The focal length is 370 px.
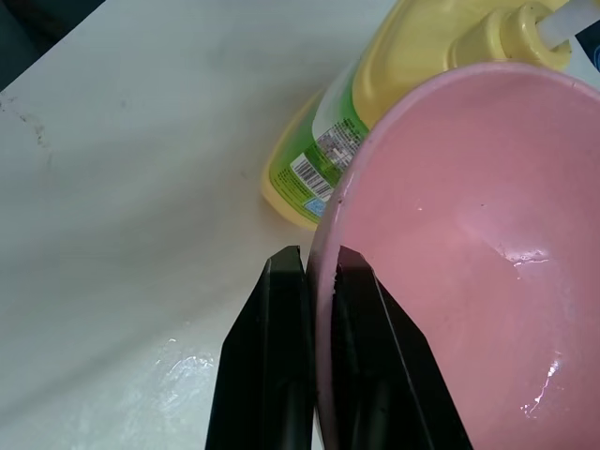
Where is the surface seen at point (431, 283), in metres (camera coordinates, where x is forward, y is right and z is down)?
(0.136, 0.051, 0.022)

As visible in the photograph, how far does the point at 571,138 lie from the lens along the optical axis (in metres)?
0.119

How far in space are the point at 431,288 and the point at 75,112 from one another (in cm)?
25.4

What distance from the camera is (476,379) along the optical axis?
0.451ft

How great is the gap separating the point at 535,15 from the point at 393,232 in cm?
8.0

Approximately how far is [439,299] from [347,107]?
89mm

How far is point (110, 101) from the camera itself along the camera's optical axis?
26.3cm

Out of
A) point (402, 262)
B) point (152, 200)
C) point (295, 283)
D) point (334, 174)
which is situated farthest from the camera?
point (152, 200)

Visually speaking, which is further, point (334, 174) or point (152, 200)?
point (152, 200)

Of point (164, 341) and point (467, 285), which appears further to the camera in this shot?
point (164, 341)

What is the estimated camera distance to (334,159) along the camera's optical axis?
0.605 feet

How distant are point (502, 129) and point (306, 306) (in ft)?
0.309

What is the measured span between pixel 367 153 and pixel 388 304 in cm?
3.1

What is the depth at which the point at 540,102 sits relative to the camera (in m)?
0.108

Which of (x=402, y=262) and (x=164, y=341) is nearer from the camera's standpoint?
(x=402, y=262)

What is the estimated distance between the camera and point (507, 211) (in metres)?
0.139

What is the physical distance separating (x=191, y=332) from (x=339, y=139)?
16.1 centimetres

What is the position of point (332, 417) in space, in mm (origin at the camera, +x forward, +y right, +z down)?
(66, 7, 35)

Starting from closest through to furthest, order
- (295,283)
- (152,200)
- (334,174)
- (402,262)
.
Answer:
1. (295,283)
2. (402,262)
3. (334,174)
4. (152,200)

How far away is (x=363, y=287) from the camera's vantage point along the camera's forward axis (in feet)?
0.231

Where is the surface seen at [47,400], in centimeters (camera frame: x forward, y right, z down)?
(20.9, -14.2, 10.1)

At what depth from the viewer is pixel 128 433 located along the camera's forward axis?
8.64 inches

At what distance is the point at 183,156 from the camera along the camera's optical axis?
0.272 metres
